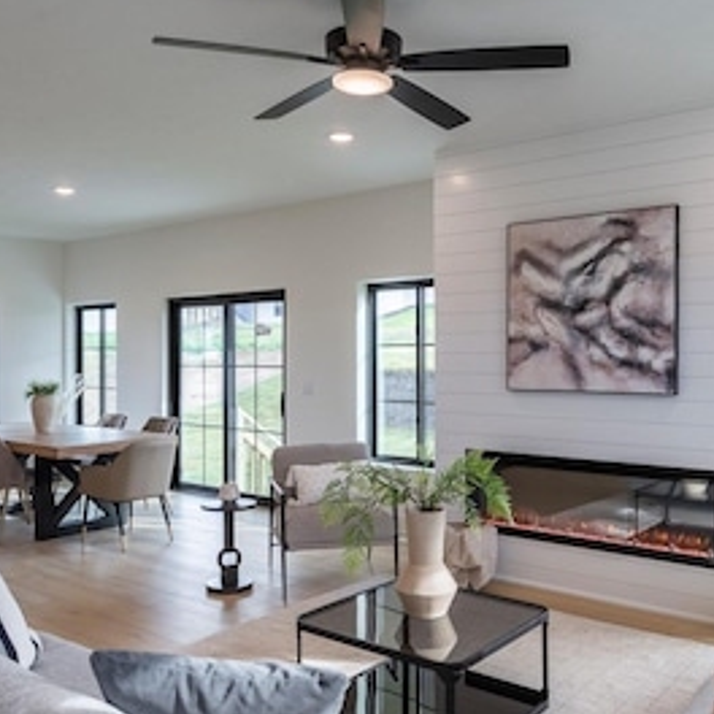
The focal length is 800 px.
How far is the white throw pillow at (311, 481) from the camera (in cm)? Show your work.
Edge pixels: (288, 476), (341, 476)
Actual size: about 34.0 cm
Size in pixels = 341 - 288 = 53 px
Depth = focal length * actual size / size in pixels = 800 * 34.0 / 53 = 513.2 cm
